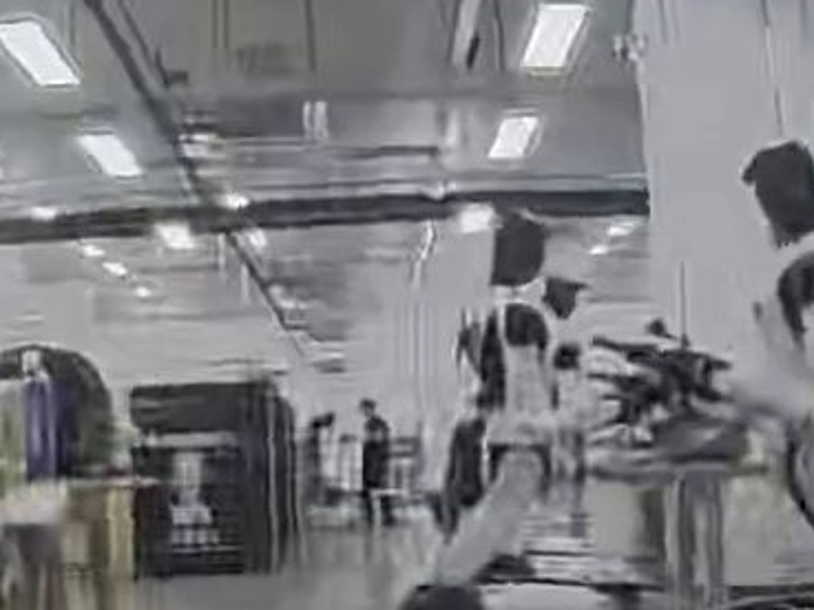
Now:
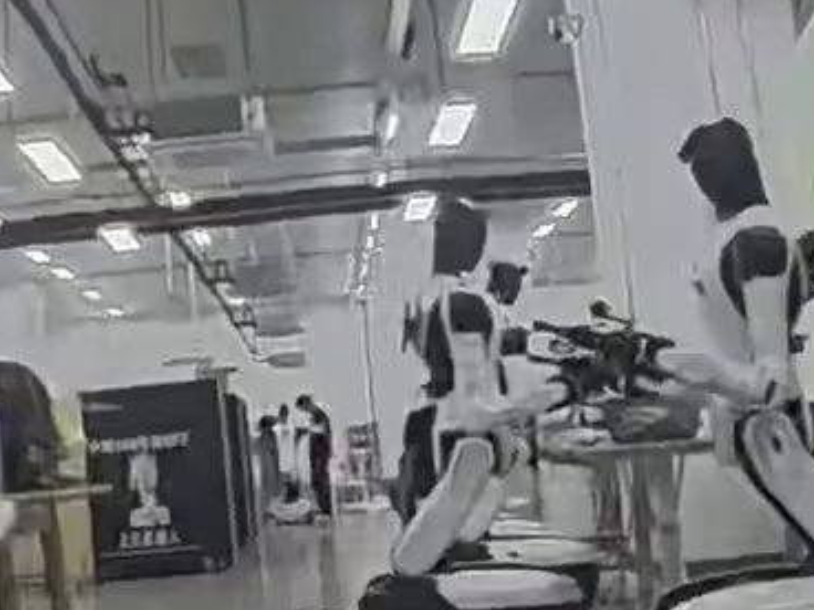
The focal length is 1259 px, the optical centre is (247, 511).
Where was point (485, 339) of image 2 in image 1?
[539, 353]
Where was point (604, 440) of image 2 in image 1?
[654, 461]
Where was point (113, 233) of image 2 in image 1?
[169, 230]
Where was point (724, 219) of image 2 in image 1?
[785, 243]
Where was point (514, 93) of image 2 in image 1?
[576, 109]
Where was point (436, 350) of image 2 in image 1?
[490, 362]
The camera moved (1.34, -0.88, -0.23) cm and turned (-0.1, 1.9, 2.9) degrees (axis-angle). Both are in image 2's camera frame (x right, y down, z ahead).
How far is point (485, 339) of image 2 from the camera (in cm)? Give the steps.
In image 1: (539, 353)
Lens distortion: small
Corrected for the turn = (539, 353) rotated by (0.1, -1.9, -2.9) degrees = (487, 338)
Parallax in x = 487 - 485 = 2 px, too small to triangulate
Estimated depth ≈ 377.2 cm
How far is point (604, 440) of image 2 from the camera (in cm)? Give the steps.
In image 1: (654, 461)
Lens distortion: too large to triangulate
Estimated depth ≈ 383.9 cm
